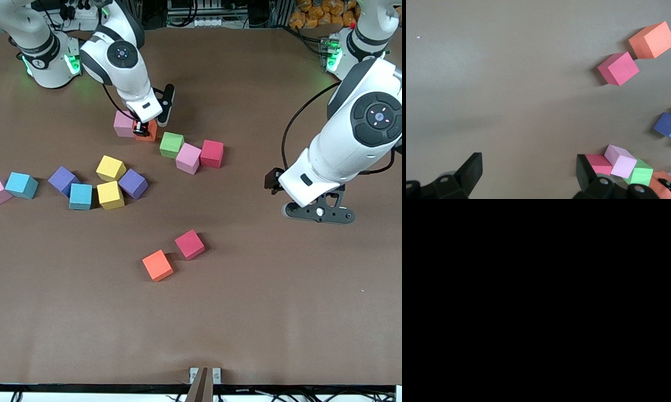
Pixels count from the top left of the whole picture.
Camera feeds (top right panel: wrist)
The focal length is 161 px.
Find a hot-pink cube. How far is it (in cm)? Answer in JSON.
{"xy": [618, 68], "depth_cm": 38.7}
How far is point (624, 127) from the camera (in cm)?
49.1
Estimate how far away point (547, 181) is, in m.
0.513
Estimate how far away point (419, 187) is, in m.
0.099
